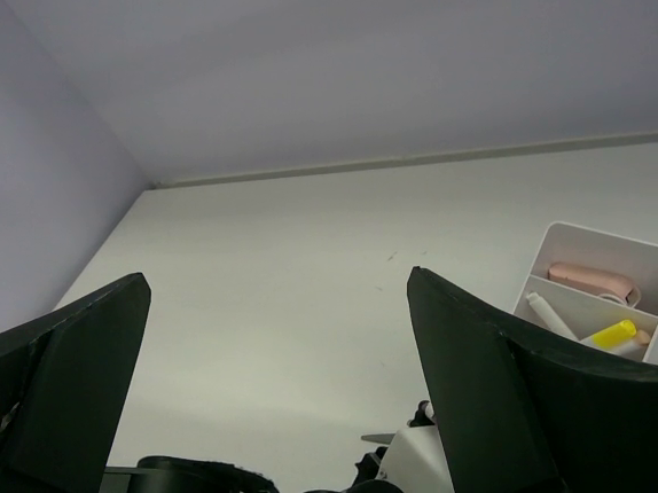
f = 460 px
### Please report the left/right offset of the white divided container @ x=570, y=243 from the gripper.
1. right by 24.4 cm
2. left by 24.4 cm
1

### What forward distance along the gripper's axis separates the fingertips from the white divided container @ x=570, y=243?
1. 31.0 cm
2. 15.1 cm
2

